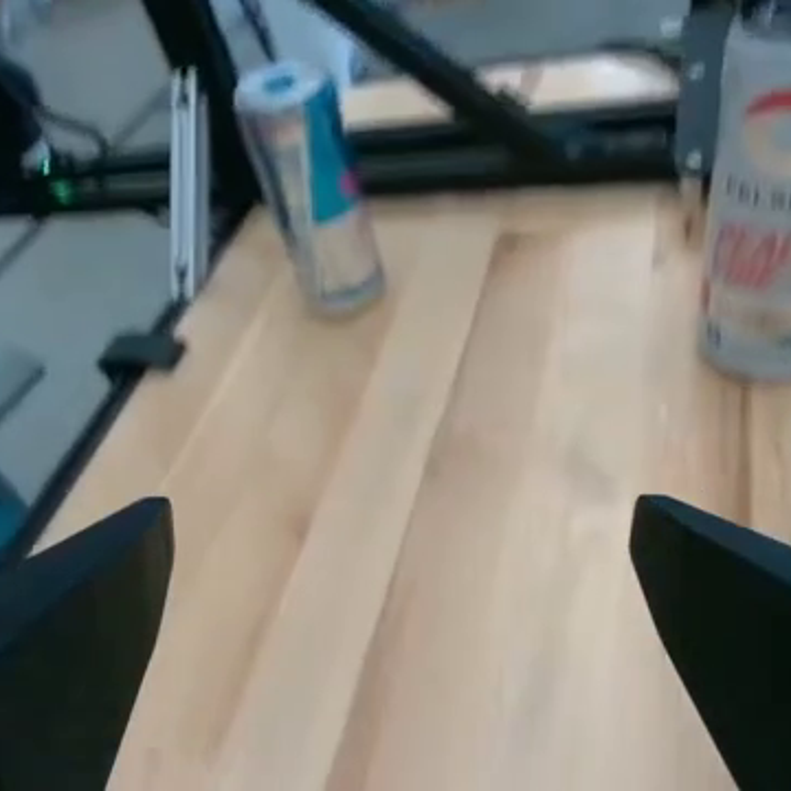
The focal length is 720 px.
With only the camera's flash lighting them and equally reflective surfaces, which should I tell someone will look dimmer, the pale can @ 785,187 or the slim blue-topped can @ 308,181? The slim blue-topped can
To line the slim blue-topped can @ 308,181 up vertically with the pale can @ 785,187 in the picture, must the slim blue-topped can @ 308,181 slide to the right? Yes
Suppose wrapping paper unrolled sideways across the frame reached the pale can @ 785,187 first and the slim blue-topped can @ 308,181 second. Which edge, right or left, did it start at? Right
